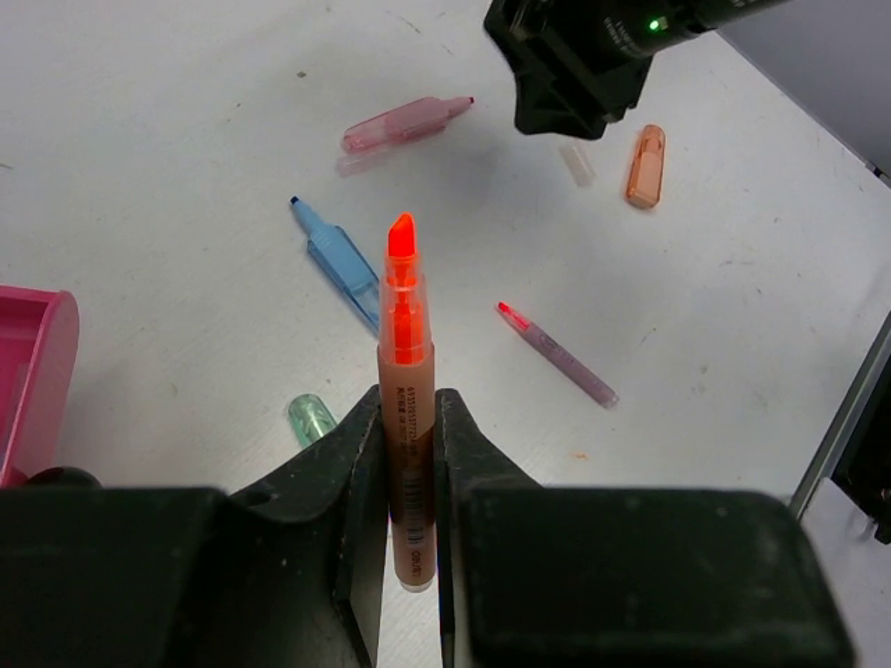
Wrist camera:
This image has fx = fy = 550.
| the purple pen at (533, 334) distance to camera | 38 centimetres |
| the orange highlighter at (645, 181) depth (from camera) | 44 centimetres |
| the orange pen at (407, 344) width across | 1 centimetre |
